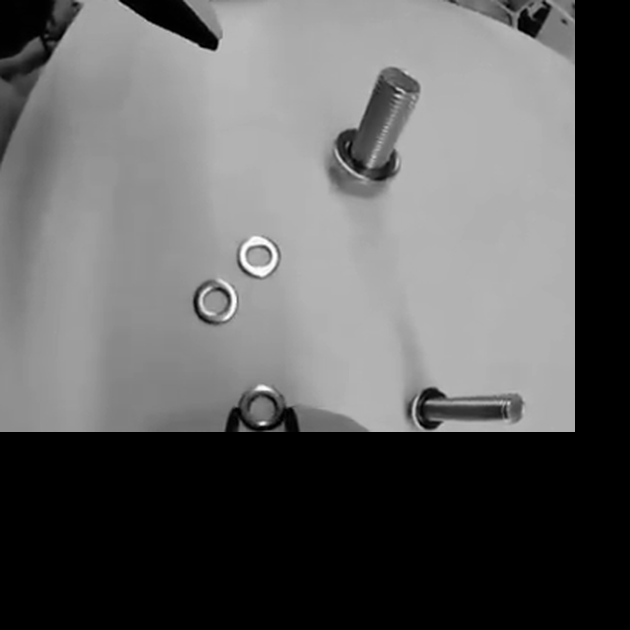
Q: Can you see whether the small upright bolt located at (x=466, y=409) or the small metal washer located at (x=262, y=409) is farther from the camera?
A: The small metal washer
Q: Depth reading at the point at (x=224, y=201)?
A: ~6.3 in
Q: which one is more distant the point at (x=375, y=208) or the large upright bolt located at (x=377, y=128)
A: The point at (x=375, y=208)
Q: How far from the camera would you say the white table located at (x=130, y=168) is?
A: ~6.5 in
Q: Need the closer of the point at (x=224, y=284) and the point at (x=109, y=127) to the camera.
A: The point at (x=224, y=284)
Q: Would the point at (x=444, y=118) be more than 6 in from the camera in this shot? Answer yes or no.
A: Yes
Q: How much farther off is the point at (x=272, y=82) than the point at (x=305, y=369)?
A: ~3.6 in
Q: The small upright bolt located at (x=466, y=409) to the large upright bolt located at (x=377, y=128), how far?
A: ~4.6 in
